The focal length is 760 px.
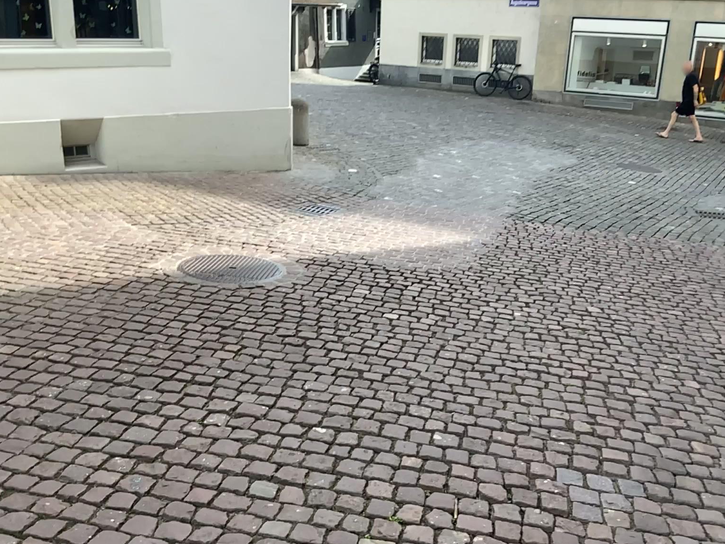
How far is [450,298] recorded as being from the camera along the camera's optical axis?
15.8ft

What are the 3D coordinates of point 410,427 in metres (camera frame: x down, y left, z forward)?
(0.63, -0.20, 3.06)

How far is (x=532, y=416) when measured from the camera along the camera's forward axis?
128 inches

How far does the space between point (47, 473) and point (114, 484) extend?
0.24m

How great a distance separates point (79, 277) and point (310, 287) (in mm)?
1425

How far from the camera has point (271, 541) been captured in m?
2.26

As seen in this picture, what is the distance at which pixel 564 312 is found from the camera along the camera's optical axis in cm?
471

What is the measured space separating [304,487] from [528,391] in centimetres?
135

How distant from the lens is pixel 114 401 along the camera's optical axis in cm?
304

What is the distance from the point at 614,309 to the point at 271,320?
2.25 meters

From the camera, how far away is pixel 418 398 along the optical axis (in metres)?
3.32

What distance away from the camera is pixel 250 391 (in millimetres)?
3251

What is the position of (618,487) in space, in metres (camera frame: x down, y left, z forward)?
(0.78, -0.92, 2.73)

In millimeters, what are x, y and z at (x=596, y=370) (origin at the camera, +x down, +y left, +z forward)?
(497, -1185, 3830)

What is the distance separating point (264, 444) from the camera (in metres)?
2.83

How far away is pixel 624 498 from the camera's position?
8.75 ft
